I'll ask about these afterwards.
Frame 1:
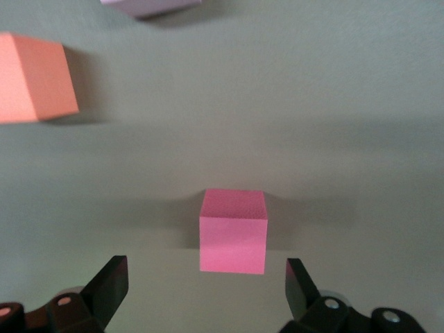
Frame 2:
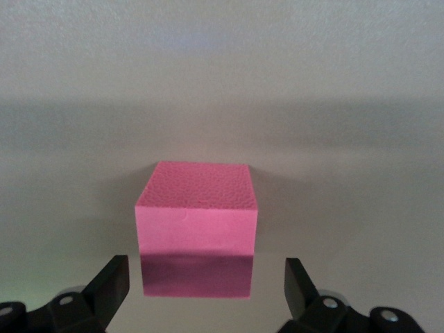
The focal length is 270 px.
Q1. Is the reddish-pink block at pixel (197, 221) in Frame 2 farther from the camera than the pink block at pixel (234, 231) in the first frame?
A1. nope

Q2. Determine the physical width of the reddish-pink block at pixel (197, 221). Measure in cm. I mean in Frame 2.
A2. 5.6

